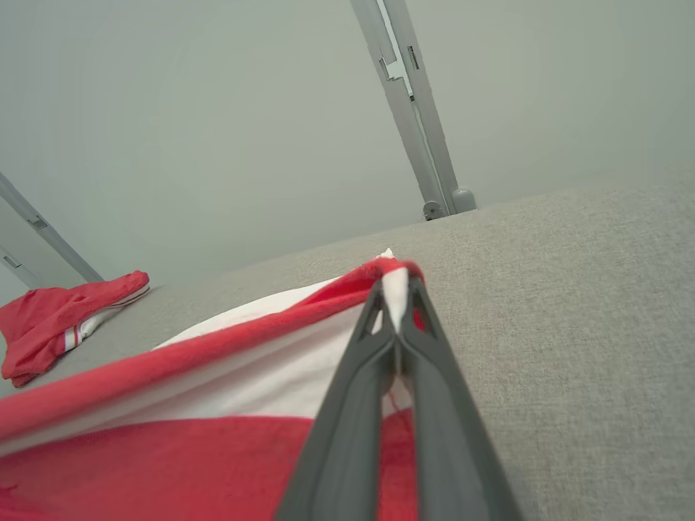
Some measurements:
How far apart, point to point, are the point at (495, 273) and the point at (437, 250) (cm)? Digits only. 7.0
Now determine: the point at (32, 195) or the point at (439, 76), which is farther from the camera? point at (32, 195)
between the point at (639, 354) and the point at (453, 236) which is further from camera point at (453, 236)
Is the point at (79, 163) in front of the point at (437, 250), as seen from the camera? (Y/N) N
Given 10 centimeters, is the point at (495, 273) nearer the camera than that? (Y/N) N
